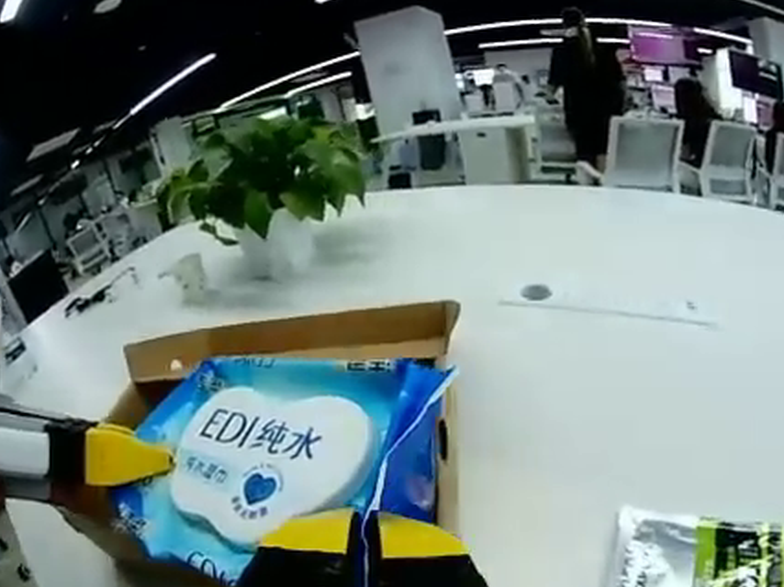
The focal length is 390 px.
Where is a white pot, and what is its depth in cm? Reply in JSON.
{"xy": [276, 257], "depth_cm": 68.4}
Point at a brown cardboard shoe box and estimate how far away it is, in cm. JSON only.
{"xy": [399, 331], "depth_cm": 41.9}
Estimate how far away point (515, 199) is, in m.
0.82
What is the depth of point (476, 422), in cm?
31.6
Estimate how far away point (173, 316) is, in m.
0.69
